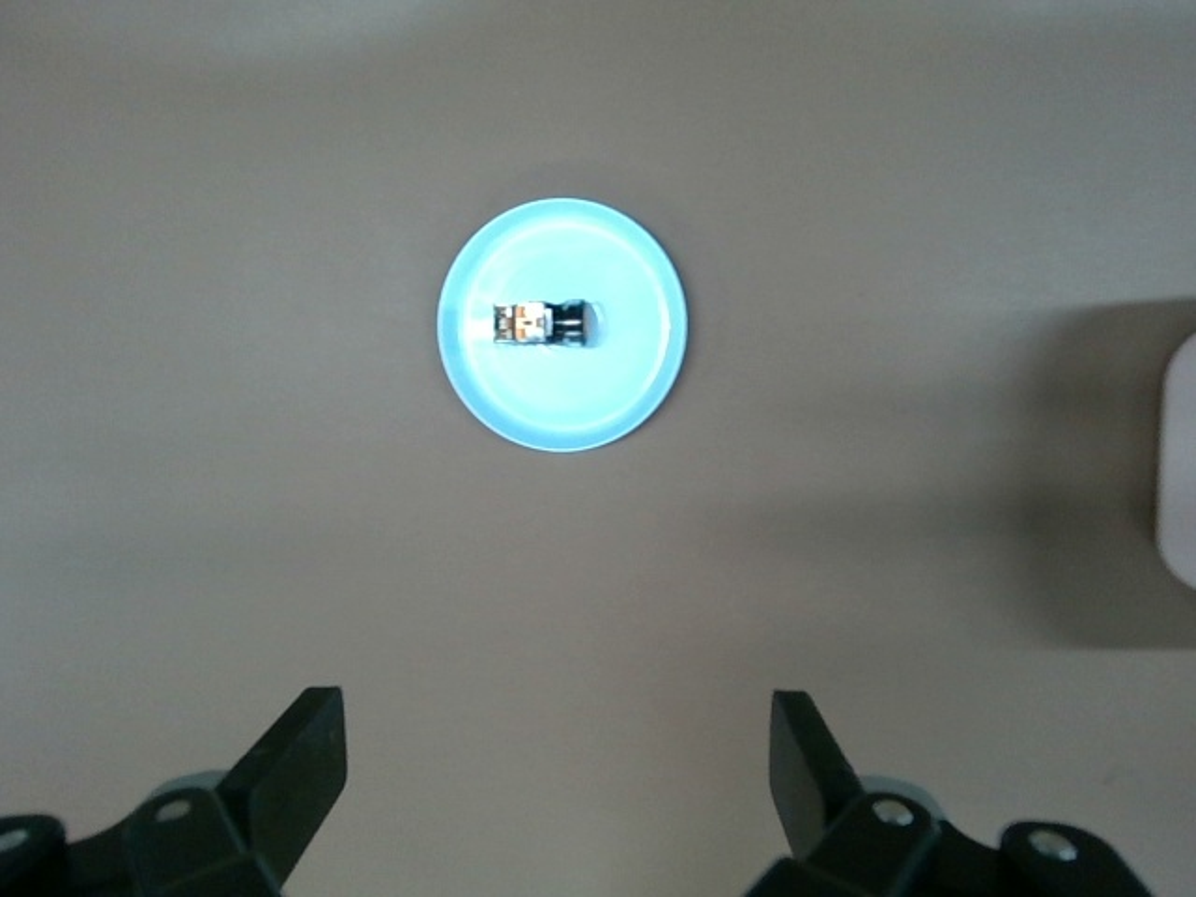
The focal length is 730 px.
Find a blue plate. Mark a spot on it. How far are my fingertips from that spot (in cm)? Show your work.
Where the fingertips would meet: at (558, 730), depth ≈ 16.4 cm
Blue plate: at (550, 251), depth ≈ 54.1 cm
Forward = object depth - fingertip depth = 54.1 - 16.4 = 37.7 cm
Right of the fingertips ≈ -3.0 cm
Down from the fingertips ≈ -21.5 cm
Distance = √(forward² + right² + down²) = √(37.7² + (-3.0)² + (-21.5)²) = 43.5 cm
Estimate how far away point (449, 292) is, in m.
0.543
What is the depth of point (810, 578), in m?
0.562
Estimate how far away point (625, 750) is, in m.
0.598
